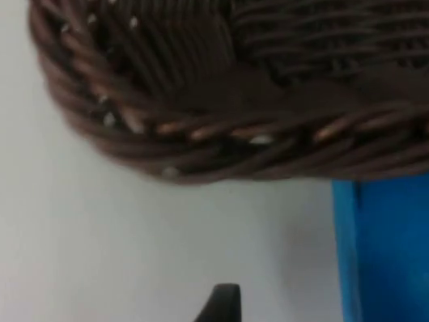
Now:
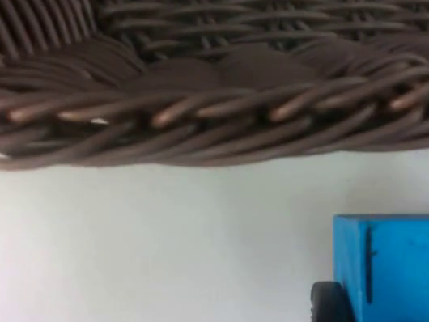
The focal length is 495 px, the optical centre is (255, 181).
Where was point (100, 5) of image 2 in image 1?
[240, 36]
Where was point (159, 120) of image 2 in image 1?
[320, 135]
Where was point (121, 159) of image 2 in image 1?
[284, 173]
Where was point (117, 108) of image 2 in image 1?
[283, 125]
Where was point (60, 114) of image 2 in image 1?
[232, 132]
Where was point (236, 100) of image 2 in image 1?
[394, 115]
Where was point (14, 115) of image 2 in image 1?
[194, 134]
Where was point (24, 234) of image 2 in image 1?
[168, 247]
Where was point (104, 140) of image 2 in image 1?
[270, 155]
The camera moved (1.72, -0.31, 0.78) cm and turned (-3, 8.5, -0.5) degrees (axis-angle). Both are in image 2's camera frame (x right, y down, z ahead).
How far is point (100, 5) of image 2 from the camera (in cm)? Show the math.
Same point in image 1: (240, 36)
Lens distortion: small
With the camera's turn undone = (240, 36) rotated by (3, -8.5, 0.5) degrees = (166, 4)
Parallax in x = 166 - 100 = 66 px
Pixels from centre = 166 - 255 = -89 px
Depth = (focal length · move right - pixels from centre · move ahead) / parallax = (495 · 1.72 - (-89) · 0.78) / 66 = (851.4 - (-69.42)) / 66 = 920.82 / 66 = 14.0 cm
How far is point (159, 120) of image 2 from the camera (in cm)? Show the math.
Same point in image 1: (320, 135)
Lens distortion: small
With the camera's turn undone = (320, 135) rotated by (3, -8.5, 0.5) degrees = (247, 109)
Parallax in x = 247 - 159 = 88 px
Pixels from centre = 247 - 255 = -8 px
Depth = (focal length · move right - pixels from centre · move ahead) / parallax = (495 · 1.72 - (-8) · 0.78) / 88 = (851.4 - (-6.24)) / 88 = 857.64 / 88 = 9.7 cm
